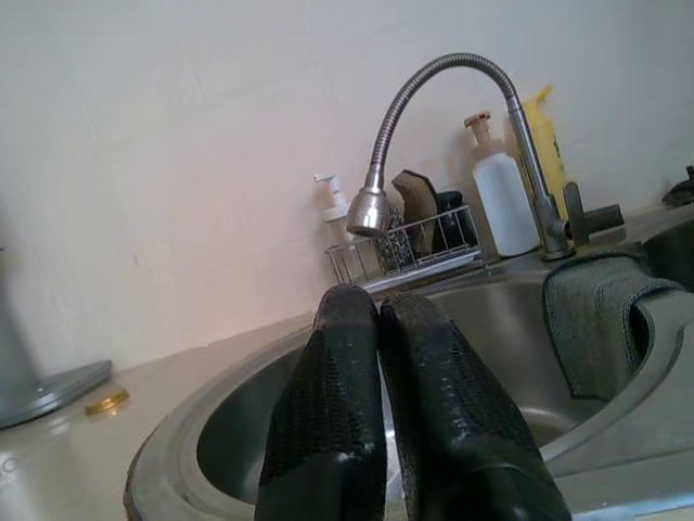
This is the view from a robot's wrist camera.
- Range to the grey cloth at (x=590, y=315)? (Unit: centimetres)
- 37.7 centimetres.
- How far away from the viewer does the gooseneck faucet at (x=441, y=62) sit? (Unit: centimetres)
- 45.6 centimetres.
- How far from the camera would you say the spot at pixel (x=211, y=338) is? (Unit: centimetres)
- 71.5 centimetres.
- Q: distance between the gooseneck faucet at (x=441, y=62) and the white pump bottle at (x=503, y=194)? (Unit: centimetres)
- 19.7 centimetres.
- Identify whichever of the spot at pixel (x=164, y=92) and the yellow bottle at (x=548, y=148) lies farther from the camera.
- The spot at pixel (x=164, y=92).
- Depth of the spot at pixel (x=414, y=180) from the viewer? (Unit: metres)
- 0.571 metres.
